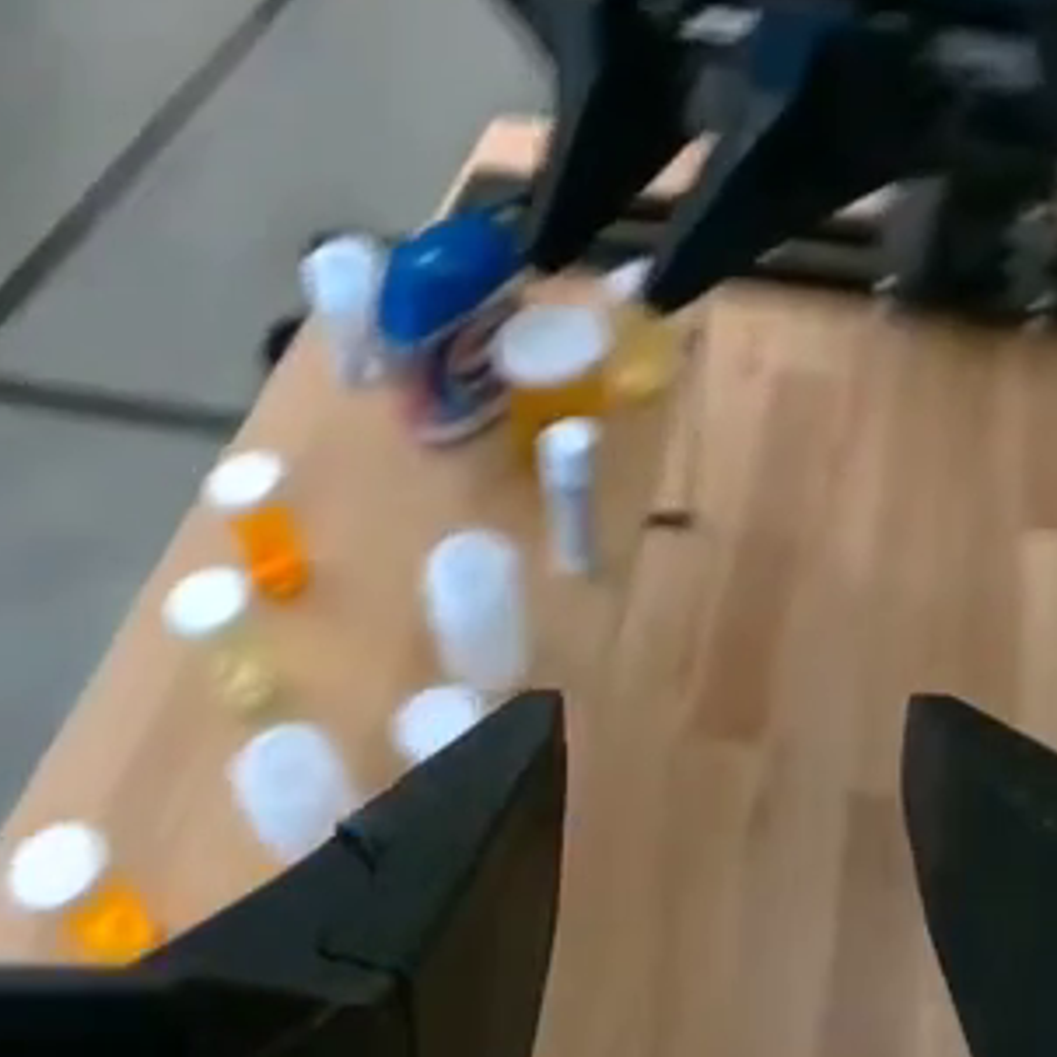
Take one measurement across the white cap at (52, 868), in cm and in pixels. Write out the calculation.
Real size: about 2.8 cm
Edges: (12, 868), (106, 868)
Apparent size = 106 - 12 = 94 px
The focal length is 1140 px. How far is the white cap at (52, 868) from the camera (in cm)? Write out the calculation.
Distance = focal length * real size / apparent size = 1140 * 2.8 / 94 = 34.0 cm
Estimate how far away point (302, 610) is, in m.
0.46
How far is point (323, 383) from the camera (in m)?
0.55
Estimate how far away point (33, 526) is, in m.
1.80
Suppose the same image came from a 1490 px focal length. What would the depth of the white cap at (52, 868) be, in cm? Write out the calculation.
Distance = focal length * real size / apparent size = 1490 * 2.8 / 94 = 44.4 cm
